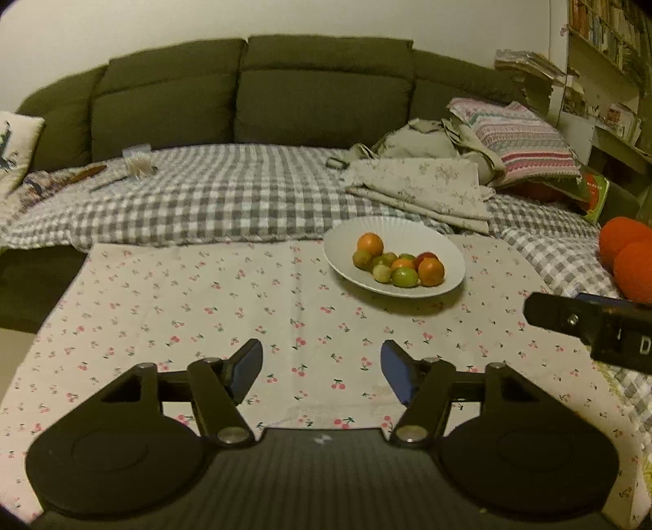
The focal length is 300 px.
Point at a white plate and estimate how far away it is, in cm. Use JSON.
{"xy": [404, 236], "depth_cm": 49.7}
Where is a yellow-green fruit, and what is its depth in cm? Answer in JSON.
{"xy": [361, 256], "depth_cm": 42.5}
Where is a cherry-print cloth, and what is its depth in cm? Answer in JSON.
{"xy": [175, 306], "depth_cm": 37.0}
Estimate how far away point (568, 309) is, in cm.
10.6
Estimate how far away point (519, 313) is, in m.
0.372
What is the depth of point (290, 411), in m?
0.265
